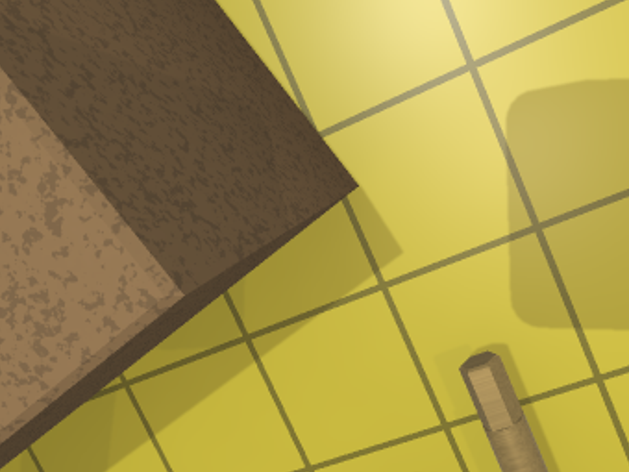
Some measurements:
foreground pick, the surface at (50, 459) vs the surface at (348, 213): The surface at (348, 213)
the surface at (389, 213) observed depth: 10 centimeters
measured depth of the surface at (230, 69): 9 centimeters
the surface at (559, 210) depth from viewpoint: 9 centimeters
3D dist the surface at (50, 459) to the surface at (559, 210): 11 centimeters
